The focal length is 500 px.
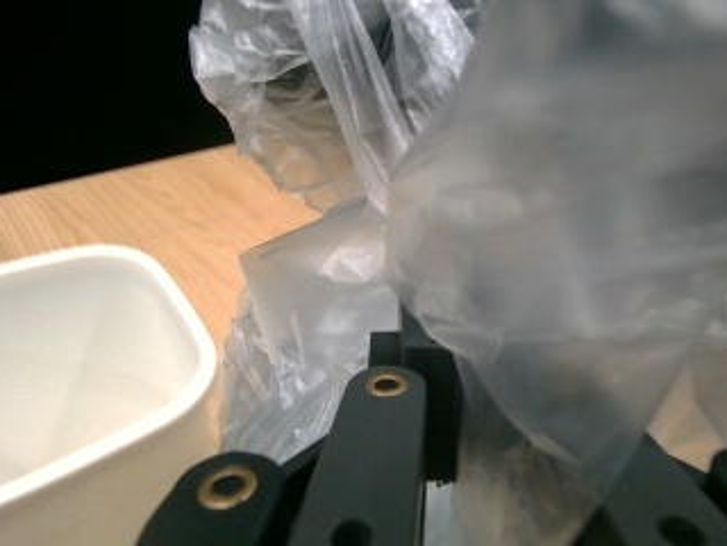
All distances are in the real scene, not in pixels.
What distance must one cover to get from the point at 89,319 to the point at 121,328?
0.016 meters

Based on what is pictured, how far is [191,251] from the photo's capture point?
0.523 m

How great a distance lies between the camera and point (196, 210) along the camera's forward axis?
581mm

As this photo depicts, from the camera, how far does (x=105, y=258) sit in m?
0.261

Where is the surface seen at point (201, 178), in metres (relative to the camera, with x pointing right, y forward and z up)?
(-0.203, 0.640, 0.119)

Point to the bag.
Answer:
(557, 194)

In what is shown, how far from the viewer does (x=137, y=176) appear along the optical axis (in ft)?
2.054

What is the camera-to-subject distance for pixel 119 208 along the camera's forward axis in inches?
22.42

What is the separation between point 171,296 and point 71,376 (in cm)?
8.2

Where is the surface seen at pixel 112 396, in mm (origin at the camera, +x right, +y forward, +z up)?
(-145, 299, -72)

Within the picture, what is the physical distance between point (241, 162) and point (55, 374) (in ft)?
1.493

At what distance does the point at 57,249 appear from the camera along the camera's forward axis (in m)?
0.503

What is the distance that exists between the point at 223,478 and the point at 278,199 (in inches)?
22.96

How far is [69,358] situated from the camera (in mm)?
278

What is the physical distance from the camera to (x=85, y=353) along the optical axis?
0.924 ft
